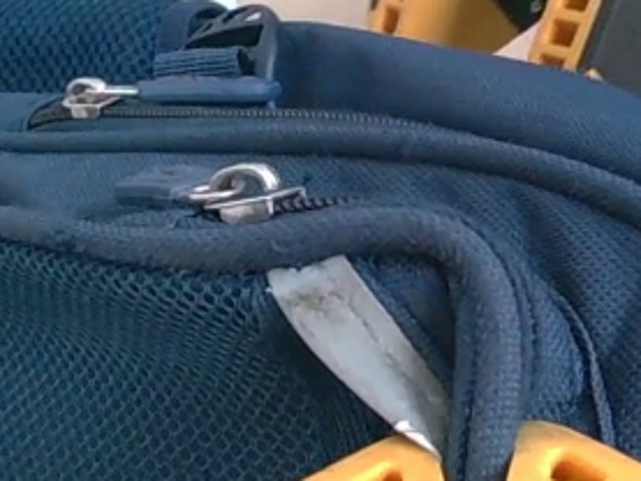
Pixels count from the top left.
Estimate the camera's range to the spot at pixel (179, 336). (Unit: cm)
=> Around 11.8 centimeters
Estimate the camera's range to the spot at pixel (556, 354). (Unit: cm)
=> Around 10.5 centimeters
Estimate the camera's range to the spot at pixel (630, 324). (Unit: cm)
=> Around 11.2 centimeters
